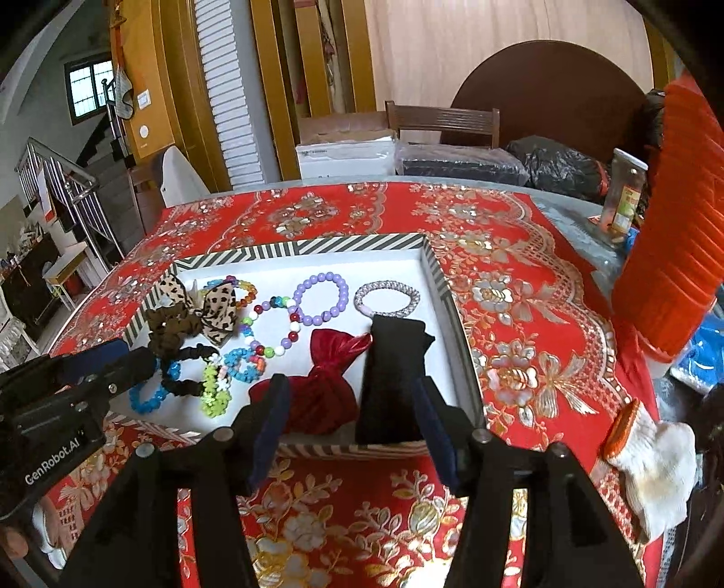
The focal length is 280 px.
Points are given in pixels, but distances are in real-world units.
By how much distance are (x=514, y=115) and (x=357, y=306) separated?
104.1 centimetres

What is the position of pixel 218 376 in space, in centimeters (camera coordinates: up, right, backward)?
(-5.6, -11.2, -21.3)

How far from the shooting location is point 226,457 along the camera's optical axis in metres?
0.065

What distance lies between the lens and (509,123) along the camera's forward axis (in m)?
0.731

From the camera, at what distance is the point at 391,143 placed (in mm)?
572

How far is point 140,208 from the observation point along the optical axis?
105.2 centimetres

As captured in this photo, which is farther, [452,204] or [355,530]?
[452,204]

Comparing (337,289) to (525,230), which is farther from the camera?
(525,230)

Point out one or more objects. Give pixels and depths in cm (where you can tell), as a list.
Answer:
- purple-bead bracelet (321, 299)
- tablecloth (521, 290): 26.7 cm
- sparkly band (387, 294)
- jug (679, 253)
- bow (326, 385): 18.4 cm
- tray (437, 272): 25.3 cm

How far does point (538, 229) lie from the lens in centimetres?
35.8

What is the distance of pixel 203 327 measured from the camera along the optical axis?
0.264m

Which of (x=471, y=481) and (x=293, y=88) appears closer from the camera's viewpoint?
(x=471, y=481)

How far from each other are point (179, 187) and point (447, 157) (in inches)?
40.71

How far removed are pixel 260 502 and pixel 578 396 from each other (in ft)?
0.860

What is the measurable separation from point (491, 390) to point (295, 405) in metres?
0.149

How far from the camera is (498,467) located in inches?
2.40

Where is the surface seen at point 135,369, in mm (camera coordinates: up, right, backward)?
(-34, -122, -121)

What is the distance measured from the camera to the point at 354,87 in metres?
0.763
